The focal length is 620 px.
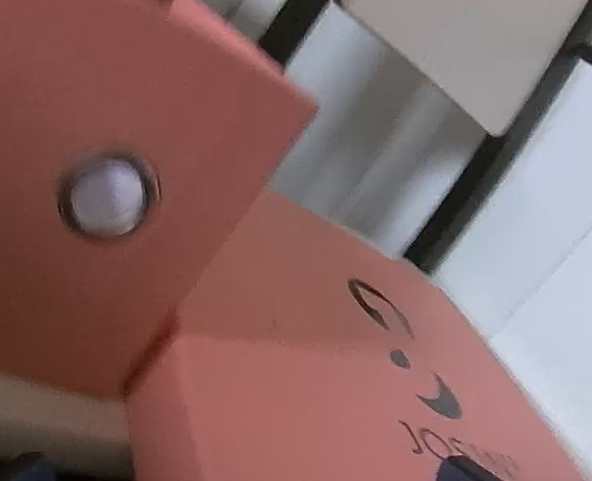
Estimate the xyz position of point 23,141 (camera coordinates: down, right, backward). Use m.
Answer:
(-0.023, -0.060, -0.128)

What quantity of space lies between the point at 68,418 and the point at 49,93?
96 mm

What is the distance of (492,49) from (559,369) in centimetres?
34.4

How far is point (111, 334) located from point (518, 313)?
1.870 feet

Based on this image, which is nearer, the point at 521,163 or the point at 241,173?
the point at 241,173

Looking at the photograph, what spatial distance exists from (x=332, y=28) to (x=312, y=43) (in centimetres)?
5.2

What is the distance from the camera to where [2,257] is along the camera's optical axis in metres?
0.14

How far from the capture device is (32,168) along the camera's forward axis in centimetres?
13.2

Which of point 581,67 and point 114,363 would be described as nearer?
point 114,363

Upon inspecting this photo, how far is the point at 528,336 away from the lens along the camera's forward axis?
635 mm

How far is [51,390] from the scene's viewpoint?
171mm

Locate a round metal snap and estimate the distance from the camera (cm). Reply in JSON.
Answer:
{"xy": [108, 195], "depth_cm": 14.4}

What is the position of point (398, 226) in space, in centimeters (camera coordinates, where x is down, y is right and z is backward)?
(-2.0, 13.9, -83.9)

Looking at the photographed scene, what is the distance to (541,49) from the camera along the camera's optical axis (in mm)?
664

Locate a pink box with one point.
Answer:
[291, 419]

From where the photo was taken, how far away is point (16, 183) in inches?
5.21

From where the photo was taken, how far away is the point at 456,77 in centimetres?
62.8

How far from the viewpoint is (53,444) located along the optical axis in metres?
0.16

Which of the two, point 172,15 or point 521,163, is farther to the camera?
point 521,163
